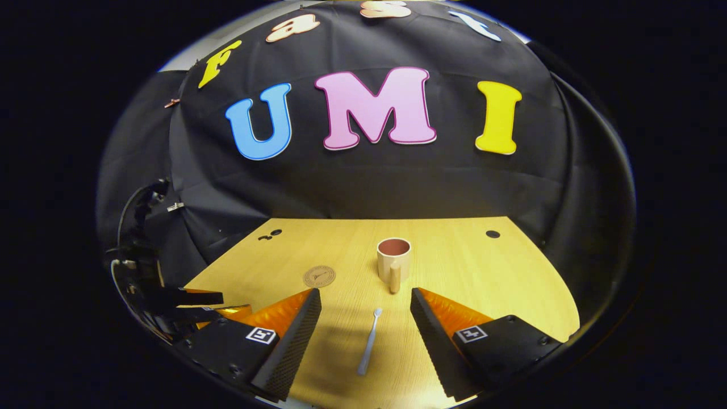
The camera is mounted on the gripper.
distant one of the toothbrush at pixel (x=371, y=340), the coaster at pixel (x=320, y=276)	the coaster
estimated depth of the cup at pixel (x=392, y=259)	36 centimeters
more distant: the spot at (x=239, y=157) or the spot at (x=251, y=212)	the spot at (x=251, y=212)
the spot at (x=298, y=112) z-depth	48 centimeters
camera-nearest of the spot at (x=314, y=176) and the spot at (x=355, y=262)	the spot at (x=355, y=262)
